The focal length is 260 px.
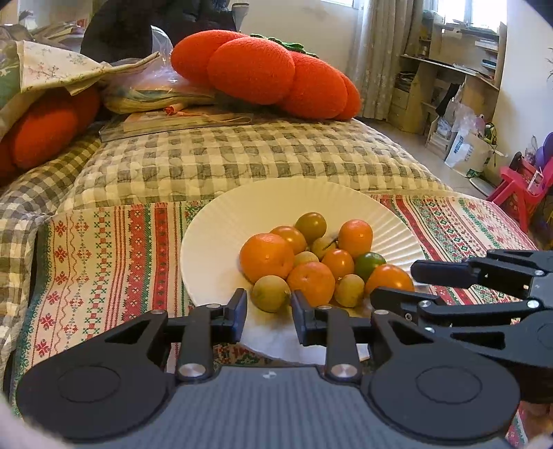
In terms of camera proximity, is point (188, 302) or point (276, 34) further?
point (276, 34)

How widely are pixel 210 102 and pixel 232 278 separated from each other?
0.37 meters

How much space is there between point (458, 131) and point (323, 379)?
74.12 inches

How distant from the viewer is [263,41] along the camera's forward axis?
1.007 feet

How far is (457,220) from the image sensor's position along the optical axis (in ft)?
1.07

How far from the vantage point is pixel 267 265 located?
0.19 meters

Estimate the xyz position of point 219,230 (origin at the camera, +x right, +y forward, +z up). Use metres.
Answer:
(-0.044, 0.233, 0.005)

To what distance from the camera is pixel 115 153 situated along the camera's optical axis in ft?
0.93

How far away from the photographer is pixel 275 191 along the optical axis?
278mm

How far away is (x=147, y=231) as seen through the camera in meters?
0.25

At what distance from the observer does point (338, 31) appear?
1.58 m

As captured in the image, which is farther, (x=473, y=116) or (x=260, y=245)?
(x=473, y=116)

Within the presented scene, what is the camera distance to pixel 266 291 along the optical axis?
17.3cm

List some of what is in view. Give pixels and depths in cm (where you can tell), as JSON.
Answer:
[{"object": "big orange pumpkin cushion", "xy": [263, 73], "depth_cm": 30.8}, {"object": "checked quilt", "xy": [242, 155], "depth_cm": 28.7}, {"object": "red stool", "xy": [518, 187]}, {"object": "white ribbed plate", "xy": [221, 221], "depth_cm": 23.9}, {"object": "green lime", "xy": [368, 264], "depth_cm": 19.5}]

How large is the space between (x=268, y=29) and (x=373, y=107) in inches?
43.13

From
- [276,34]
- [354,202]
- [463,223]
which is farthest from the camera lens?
[276,34]

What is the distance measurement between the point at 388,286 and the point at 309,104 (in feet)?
1.00

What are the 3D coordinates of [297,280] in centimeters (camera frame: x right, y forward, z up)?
(2.1, 18.4, -3.2)
